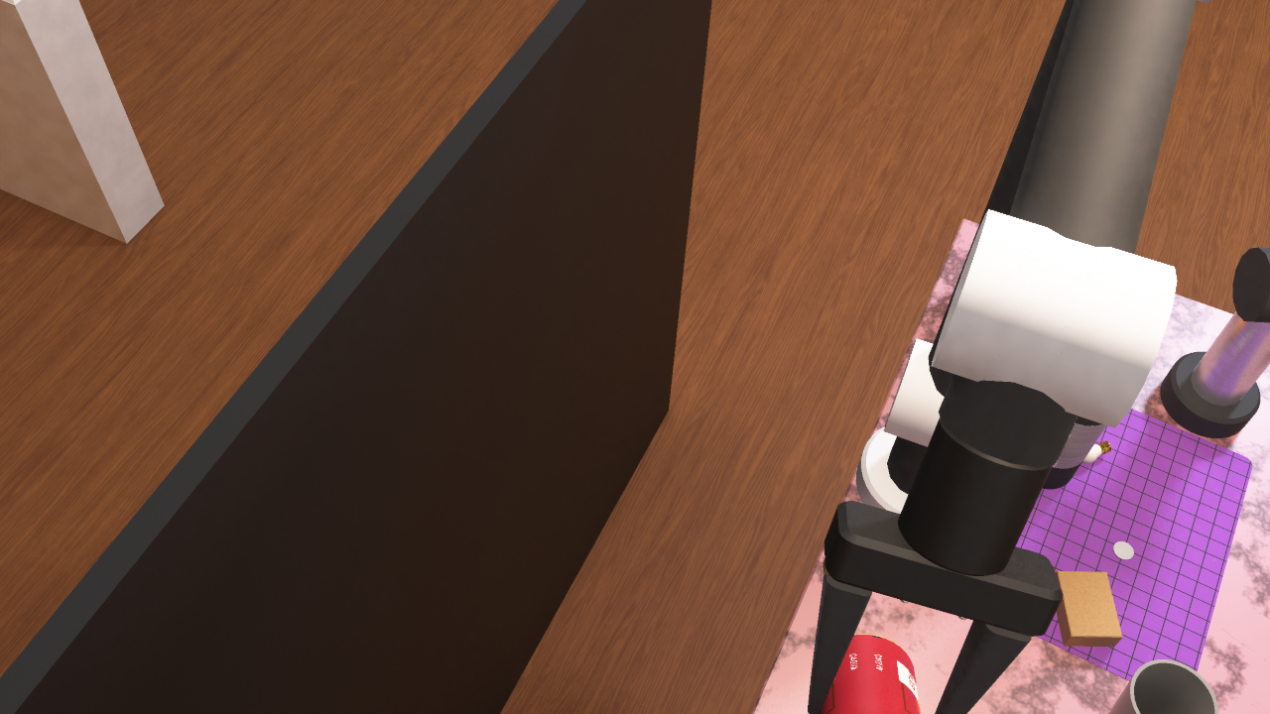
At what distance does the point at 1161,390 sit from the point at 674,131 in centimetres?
59.3

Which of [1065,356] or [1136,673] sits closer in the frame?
[1065,356]

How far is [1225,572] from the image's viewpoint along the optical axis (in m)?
1.119

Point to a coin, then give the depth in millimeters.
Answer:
[1123, 550], 1126 millimeters

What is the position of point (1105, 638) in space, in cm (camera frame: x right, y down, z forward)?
(41.5, 24.8, 105.5)

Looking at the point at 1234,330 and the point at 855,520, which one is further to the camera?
the point at 1234,330

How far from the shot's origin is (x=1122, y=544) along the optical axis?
112.9cm

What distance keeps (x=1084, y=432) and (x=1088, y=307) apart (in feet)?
1.790

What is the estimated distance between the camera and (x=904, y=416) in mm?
1013

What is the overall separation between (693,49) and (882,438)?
48.2 cm

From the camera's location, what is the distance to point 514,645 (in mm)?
1600

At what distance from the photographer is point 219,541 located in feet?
2.480

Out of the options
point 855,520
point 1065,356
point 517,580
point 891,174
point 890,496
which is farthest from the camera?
point 891,174

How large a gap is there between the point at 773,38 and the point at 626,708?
148.4 centimetres

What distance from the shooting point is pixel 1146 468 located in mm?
1182

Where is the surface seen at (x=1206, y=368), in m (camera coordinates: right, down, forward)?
(0.560, 0.011, 1.172)

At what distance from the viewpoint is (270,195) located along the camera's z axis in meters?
2.229

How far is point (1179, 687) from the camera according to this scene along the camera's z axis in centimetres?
97.3
